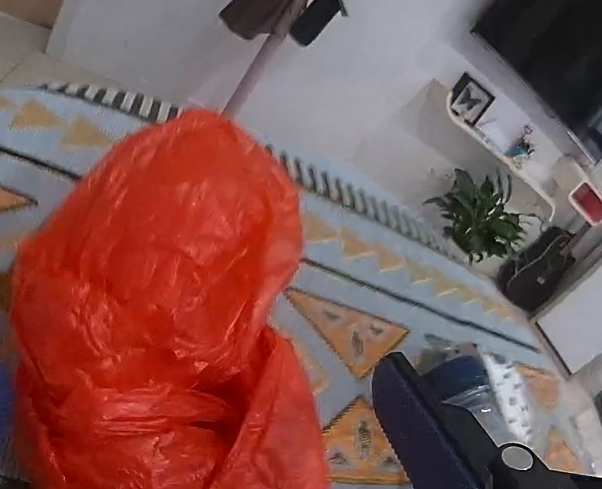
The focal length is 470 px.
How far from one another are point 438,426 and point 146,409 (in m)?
0.07

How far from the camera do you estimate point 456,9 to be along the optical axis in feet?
5.06

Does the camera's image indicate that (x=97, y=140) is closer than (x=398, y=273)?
Yes

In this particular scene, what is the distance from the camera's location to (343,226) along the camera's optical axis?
0.28 metres

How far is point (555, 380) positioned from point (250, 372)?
13.24 inches

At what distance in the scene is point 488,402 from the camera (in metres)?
0.19

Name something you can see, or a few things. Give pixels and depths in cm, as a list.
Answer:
- orange bag (166, 340): 11.0 cm

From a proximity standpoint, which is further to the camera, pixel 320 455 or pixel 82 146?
pixel 82 146

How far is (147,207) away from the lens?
0.12 meters

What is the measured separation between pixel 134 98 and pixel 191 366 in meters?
0.19

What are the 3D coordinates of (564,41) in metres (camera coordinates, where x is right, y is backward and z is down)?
(1.146, -1.596, -0.801)

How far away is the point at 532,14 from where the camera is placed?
1.52 m

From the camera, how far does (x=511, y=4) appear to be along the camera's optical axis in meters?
1.49

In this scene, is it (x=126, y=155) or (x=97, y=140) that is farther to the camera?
(x=97, y=140)

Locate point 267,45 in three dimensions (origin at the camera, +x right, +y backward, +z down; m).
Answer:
(-0.085, -1.377, -0.620)

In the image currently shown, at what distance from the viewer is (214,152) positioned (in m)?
0.15

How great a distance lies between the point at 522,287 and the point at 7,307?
2748mm

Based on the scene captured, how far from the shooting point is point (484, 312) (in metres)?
0.33
